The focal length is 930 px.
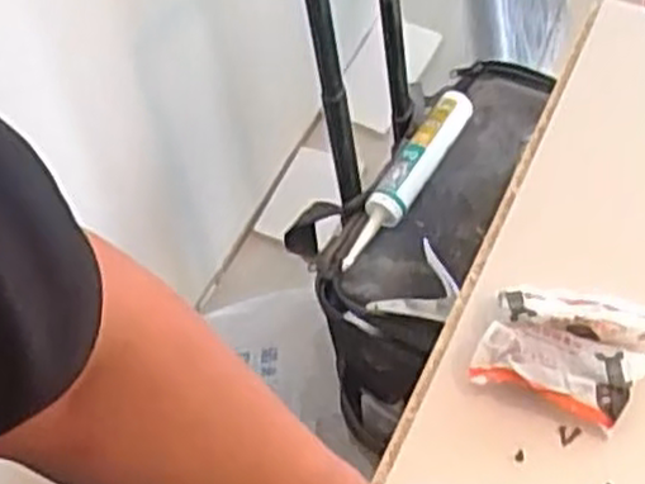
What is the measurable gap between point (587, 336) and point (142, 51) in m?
0.90

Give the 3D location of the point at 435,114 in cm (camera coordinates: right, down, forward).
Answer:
(16.1, -18.0, 132.4)

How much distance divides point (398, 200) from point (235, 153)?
1.751 ft

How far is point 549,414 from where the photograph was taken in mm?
705

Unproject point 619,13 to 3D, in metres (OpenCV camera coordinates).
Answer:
(0.312, -0.240, 0.973)

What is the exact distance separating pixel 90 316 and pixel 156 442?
0.08 metres

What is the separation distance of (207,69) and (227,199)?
0.30m

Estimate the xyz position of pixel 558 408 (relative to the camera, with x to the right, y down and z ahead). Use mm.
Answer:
(182, 129, 703)

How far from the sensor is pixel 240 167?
1.73 metres

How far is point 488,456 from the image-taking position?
695 millimetres

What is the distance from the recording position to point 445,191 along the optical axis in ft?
4.26

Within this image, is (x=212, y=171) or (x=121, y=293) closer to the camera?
(x=121, y=293)

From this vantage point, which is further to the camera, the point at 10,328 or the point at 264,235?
the point at 264,235

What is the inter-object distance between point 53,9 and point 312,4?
40.3cm

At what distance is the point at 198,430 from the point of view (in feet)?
1.36

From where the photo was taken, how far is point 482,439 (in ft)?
2.31

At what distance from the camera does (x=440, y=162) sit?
1304 millimetres

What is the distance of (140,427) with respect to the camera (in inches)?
15.78

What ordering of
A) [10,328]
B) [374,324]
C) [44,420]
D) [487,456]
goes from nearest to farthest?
[10,328] < [44,420] < [487,456] < [374,324]

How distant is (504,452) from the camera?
694 mm

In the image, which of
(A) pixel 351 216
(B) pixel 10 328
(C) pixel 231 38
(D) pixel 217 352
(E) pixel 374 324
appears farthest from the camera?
(C) pixel 231 38

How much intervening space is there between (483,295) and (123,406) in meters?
0.45

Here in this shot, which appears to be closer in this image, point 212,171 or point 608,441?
point 608,441
